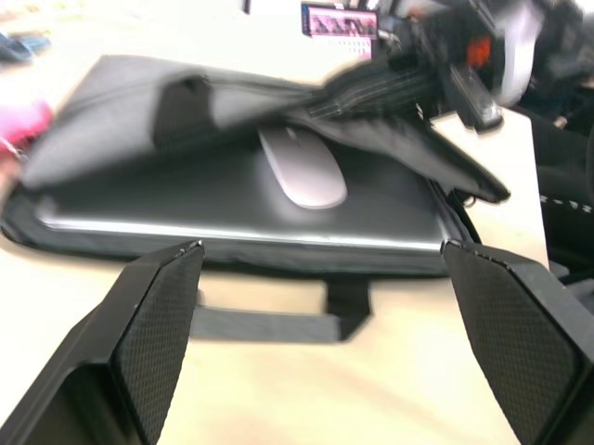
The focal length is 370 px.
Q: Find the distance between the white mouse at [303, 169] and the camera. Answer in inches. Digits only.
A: 10.6
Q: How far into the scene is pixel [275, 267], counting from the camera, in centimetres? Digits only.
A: 22.4
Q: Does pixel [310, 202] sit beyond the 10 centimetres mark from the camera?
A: yes
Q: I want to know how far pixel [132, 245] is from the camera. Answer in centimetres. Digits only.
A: 20.4
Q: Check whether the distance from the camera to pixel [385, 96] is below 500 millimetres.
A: yes
